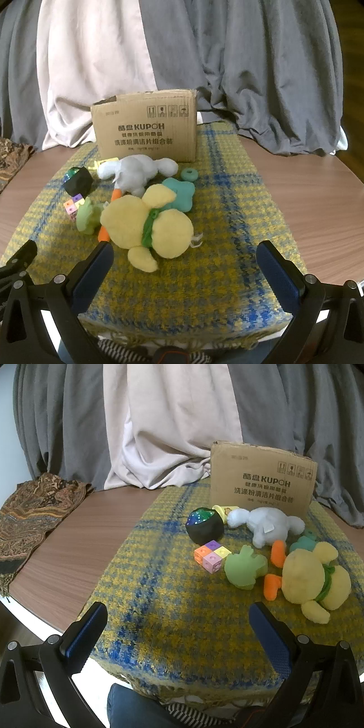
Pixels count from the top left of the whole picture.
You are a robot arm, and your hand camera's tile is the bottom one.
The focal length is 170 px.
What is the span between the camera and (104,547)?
1.014 ft

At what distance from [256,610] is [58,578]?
0.309 m

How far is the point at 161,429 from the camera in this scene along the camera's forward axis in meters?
0.420

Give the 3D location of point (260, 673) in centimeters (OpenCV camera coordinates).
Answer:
(8.0, 12.5, 12.4)

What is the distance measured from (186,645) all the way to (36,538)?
0.477 m

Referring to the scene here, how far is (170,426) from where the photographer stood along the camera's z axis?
0.424m

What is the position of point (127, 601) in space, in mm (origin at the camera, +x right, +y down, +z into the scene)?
(-70, 71, 206)

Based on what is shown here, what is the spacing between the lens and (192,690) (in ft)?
0.442

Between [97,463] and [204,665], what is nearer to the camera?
[204,665]

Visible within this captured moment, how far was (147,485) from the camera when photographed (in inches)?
20.52

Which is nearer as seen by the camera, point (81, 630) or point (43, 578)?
point (81, 630)

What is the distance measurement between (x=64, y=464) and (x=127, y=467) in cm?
39.8

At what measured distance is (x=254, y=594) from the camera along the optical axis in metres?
0.202

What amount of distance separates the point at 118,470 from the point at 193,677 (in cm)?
64.3

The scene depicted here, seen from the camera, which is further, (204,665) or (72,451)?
(72,451)

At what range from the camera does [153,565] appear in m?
0.255

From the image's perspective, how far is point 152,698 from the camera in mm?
307
